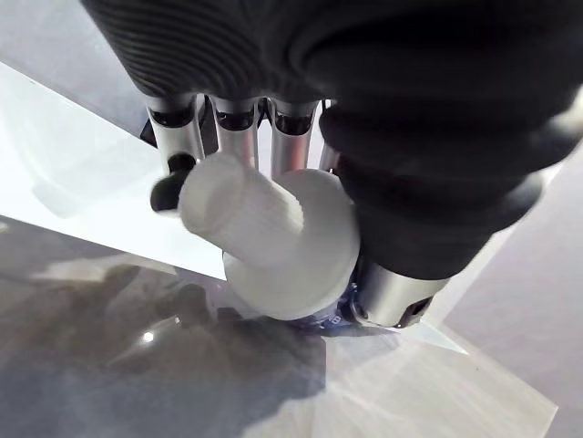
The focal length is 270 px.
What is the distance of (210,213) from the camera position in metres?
0.082

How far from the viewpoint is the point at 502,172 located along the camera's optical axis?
0.051 meters

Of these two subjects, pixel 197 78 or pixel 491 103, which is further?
pixel 197 78

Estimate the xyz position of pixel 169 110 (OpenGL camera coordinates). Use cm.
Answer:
(-5.3, 4.8, -11.3)

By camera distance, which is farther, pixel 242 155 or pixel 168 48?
pixel 242 155

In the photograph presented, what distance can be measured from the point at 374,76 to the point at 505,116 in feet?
0.096

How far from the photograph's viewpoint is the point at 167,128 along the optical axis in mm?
125

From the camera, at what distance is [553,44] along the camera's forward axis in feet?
0.179

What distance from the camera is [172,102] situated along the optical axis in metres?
0.107

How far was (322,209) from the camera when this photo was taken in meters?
0.078

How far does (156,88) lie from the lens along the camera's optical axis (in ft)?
0.298

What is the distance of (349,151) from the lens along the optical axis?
5.4 cm

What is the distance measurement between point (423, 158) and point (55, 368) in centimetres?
18.0

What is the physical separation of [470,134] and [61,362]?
0.190 metres

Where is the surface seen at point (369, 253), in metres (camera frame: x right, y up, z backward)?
(0.020, -0.007, -0.075)

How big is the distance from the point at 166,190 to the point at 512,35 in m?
0.119

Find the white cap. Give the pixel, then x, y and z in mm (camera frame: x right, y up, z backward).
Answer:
[272,240], at (-8, -4, -88)

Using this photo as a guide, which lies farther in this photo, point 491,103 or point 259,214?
point 259,214
